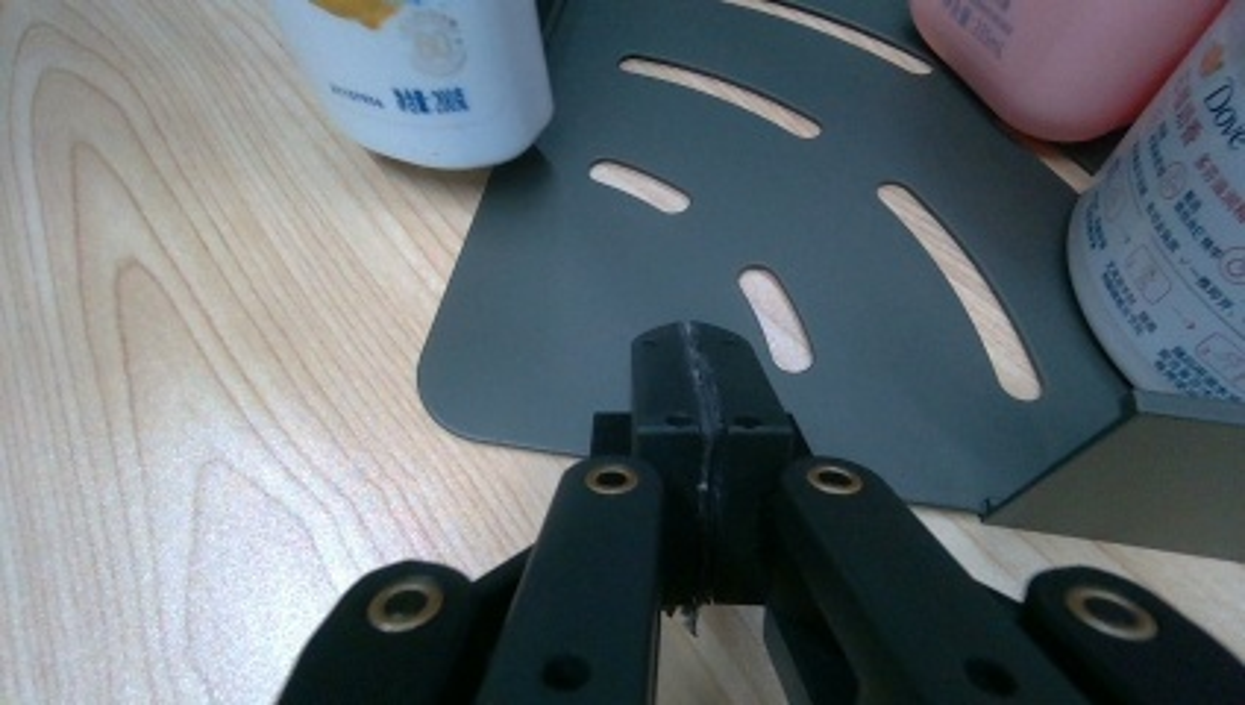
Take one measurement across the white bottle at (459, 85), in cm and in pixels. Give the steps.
Physical span ≈ 4.6 cm
Edges: (312, 85), (550, 85)
Span in the image = 550 − 312 = 238 px
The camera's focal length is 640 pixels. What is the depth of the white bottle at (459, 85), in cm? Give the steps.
Distance from the camera = focal length × physical span ÷ span in the image = 640 × 4.6 ÷ 238 = 12.4 cm
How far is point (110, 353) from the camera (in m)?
0.128
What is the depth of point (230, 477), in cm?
11.3
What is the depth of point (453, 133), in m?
0.125
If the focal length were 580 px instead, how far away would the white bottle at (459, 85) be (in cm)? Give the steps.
Distance from the camera = focal length × physical span ÷ span in the image = 580 × 4.6 ÷ 238 = 11.2 cm
